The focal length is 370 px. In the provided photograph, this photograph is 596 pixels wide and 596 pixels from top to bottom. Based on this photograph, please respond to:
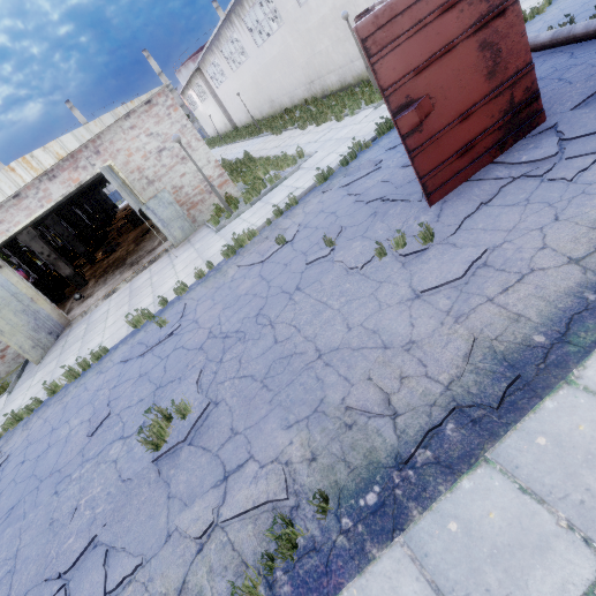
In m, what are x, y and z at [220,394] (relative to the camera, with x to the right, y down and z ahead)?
(-1.25, 1.55, 5.93)

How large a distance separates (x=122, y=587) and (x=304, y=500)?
7.94 feet

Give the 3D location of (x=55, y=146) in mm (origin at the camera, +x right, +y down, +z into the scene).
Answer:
(-8819, -5504, 13139)

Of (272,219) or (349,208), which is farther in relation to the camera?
(272,219)

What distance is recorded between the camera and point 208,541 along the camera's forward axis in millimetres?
4048

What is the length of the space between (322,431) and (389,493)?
1090mm

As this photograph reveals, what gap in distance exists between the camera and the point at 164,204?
1430cm

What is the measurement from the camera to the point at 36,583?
4.99 metres

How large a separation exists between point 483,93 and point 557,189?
7.01ft

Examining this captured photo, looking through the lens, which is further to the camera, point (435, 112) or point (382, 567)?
point (435, 112)

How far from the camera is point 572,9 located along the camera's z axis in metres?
10.7

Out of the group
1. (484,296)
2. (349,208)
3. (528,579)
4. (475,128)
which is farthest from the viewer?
(349,208)

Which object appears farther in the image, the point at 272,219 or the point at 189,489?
the point at 272,219

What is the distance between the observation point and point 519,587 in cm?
251

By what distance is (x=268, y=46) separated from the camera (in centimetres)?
2584

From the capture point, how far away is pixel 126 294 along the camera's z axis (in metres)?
14.2

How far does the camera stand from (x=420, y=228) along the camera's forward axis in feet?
20.9

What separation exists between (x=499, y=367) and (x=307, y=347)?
2.70 metres

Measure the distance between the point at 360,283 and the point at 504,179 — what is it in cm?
289

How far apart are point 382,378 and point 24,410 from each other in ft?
33.8

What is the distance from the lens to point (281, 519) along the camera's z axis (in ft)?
11.5

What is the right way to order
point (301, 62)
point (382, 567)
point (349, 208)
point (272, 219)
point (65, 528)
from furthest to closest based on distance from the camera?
point (301, 62) > point (272, 219) > point (349, 208) > point (65, 528) > point (382, 567)

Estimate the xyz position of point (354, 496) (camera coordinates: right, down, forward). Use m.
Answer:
(0.53, 1.88, 3.56)
